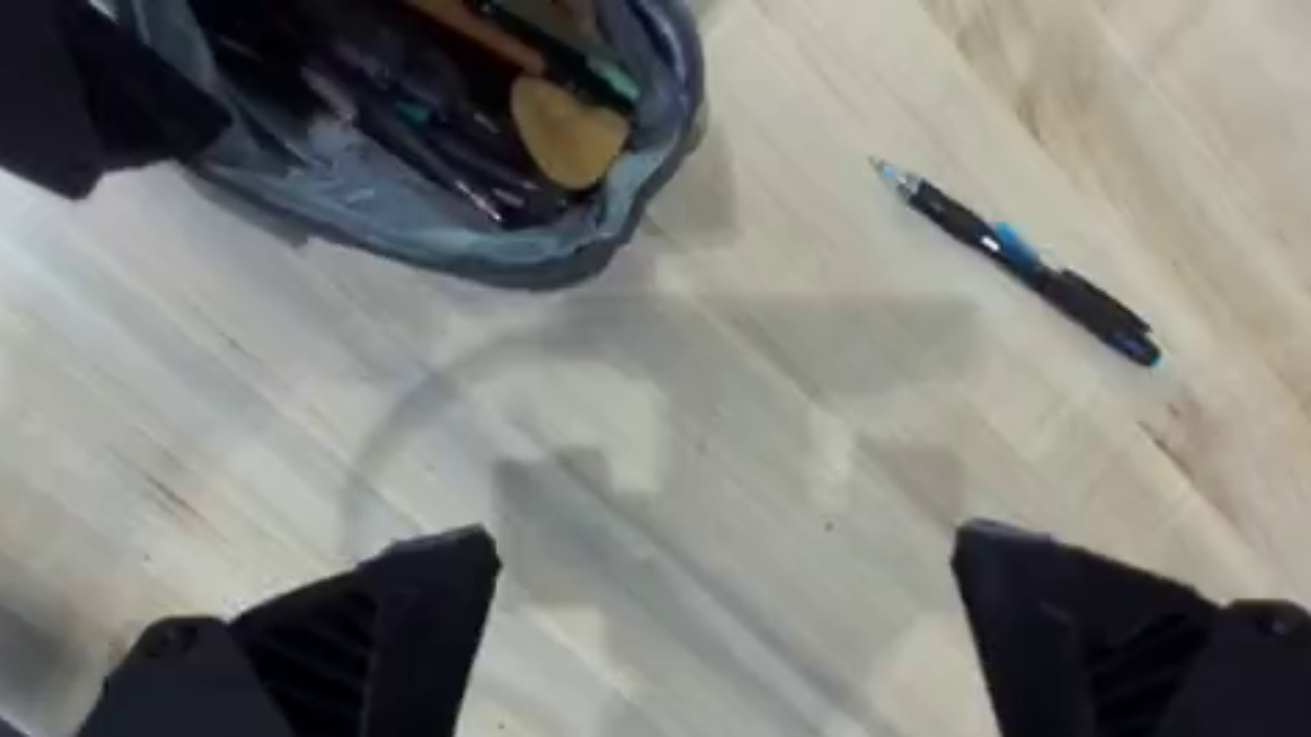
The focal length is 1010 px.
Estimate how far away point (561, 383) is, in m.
0.401
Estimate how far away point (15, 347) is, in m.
0.372
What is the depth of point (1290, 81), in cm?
41.4
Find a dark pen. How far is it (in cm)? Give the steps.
Location: (1018, 256)
Opposite edges: (884, 162), (1161, 356)
Apparent size = sqrt((1161 - 884)^2 + (356 - 162)^2) = 338 px
Real size ≈ 14.2 cm
Depth = focal length * real size / apparent size = 1010 * 14.2 / 338 = 42.4 cm
